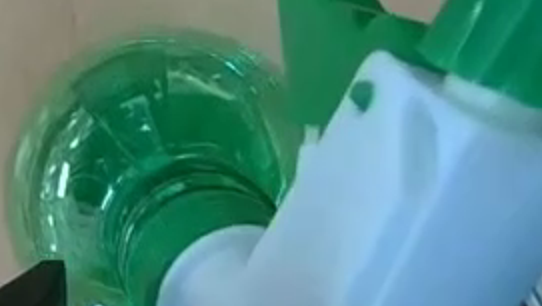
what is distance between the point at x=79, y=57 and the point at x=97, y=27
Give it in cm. 1.1cm
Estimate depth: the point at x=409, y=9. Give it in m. 0.229m or so.
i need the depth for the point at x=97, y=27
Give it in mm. I'd say 199mm.
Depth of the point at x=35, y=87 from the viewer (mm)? Roughly 197mm from the viewpoint.
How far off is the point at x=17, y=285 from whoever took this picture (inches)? It's roughly 3.5in from the lens.
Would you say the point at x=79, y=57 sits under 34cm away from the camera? Yes
